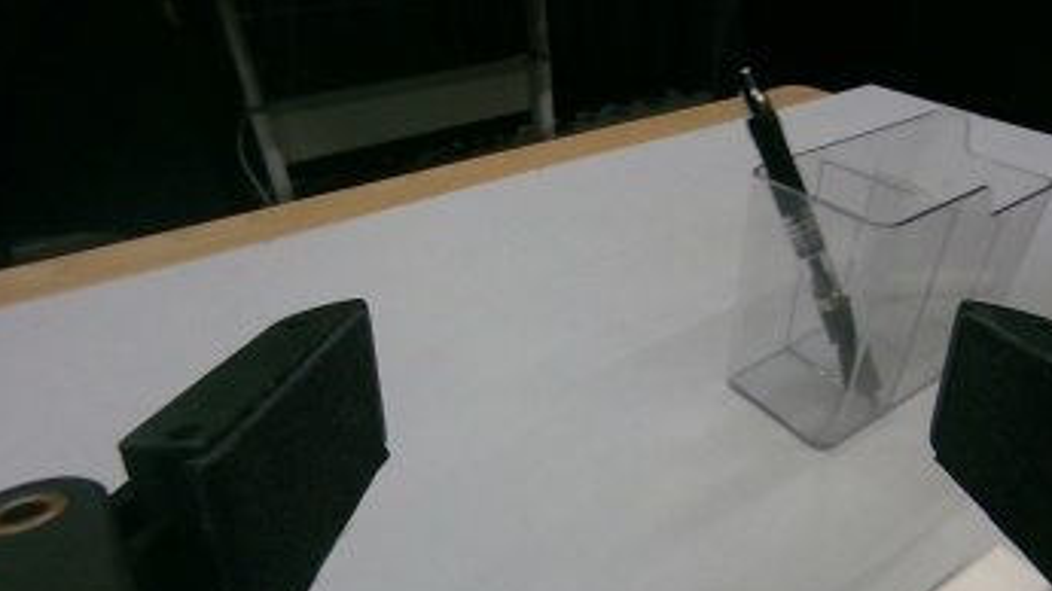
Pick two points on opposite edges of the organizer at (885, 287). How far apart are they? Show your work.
Real size ≈ 16.4 cm
Edges: (754, 404), (965, 117)
Size in the image = √((965 - 754)² + (404 - 117)²) = 356 px
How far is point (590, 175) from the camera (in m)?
0.51
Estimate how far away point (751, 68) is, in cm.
150.5
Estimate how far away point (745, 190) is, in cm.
48.3
